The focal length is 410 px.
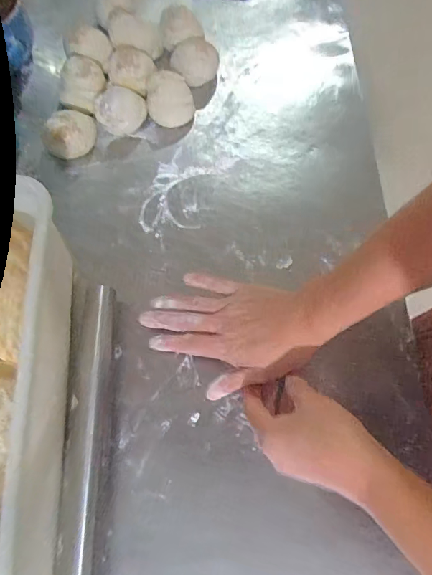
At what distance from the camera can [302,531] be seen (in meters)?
0.364

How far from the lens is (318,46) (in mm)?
608

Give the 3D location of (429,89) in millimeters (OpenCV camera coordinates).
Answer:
(507, -470, 963)

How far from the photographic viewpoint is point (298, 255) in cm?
46.1

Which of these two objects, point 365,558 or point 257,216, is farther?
point 257,216

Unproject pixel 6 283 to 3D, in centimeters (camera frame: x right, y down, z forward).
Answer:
(-17.6, -0.3, 34.1)

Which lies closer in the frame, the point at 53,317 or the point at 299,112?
the point at 53,317

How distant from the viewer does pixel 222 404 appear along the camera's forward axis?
39.9 cm

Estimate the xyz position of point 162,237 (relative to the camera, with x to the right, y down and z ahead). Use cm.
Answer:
(-6.2, -5.8, 47.0)

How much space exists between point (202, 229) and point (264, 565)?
33.8 cm

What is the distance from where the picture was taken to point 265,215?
48.1 centimetres

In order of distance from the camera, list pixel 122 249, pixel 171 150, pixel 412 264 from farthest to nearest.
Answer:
pixel 171 150, pixel 122 249, pixel 412 264

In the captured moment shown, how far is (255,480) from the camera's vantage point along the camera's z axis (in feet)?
1.234

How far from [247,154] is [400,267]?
10.64 inches

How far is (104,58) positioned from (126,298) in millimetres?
335

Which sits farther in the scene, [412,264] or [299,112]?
[299,112]

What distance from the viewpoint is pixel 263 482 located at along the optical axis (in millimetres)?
376

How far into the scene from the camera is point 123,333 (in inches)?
16.96

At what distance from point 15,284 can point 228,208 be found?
251mm

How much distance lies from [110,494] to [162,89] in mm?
453

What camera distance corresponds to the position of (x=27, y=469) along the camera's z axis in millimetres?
290

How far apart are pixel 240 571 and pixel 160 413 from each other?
0.500ft

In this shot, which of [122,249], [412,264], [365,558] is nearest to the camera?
[412,264]
